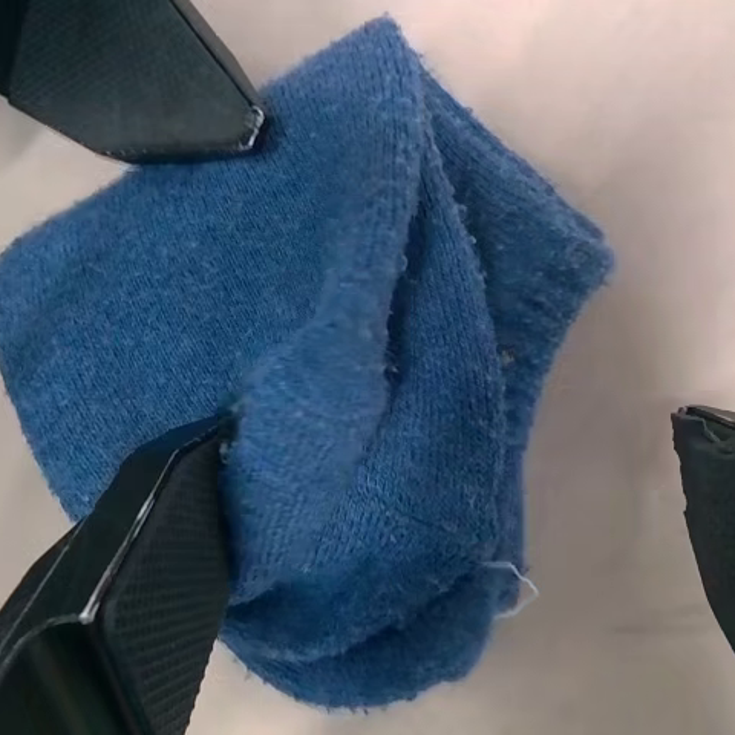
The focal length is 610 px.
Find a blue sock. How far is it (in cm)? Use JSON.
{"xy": [339, 443], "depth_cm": 8.3}
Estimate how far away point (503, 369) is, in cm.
9.2
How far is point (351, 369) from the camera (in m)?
0.080
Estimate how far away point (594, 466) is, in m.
0.105
